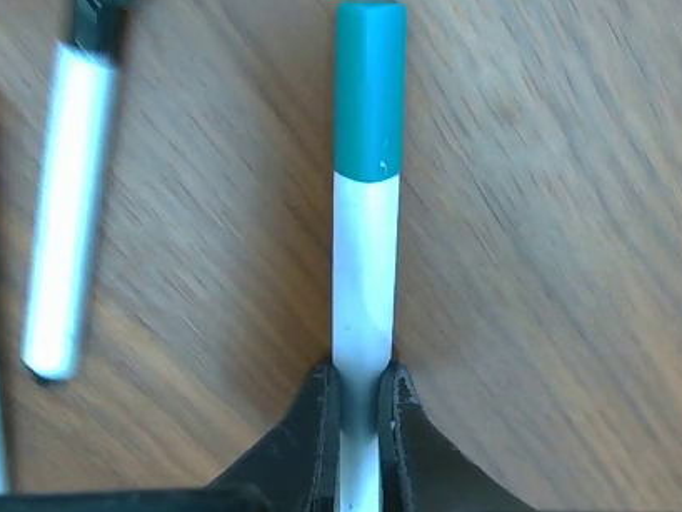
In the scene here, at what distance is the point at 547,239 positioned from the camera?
0.450 ft

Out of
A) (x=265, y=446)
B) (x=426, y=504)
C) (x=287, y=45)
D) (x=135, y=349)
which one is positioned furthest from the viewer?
(x=135, y=349)

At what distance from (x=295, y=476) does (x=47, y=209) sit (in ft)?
0.25

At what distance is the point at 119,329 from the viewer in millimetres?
144

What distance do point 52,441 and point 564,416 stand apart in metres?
0.12

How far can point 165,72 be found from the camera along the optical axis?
4.90 inches

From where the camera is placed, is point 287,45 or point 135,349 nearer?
point 287,45

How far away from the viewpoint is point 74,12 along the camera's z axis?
114 mm

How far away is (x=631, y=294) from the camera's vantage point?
14.2 cm

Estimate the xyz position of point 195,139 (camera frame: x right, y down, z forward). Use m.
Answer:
(-0.028, -0.022, 0.129)

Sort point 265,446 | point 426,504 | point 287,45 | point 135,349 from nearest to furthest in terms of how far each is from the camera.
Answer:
point 426,504 → point 265,446 → point 287,45 → point 135,349

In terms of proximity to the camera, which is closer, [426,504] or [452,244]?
[426,504]

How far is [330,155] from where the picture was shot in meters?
0.13

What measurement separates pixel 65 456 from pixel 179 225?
68 millimetres

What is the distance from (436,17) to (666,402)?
0.344 feet

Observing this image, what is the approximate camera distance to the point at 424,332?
14.6 cm

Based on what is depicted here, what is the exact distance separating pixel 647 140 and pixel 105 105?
104mm

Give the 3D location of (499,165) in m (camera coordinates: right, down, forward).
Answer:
(0.032, -0.018, 0.131)

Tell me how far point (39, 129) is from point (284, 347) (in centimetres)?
6.6

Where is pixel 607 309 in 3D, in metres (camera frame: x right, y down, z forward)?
(0.060, 0.012, 0.144)

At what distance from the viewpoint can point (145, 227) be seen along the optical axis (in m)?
0.14

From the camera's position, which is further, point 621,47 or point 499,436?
point 499,436

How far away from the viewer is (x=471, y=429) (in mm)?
156
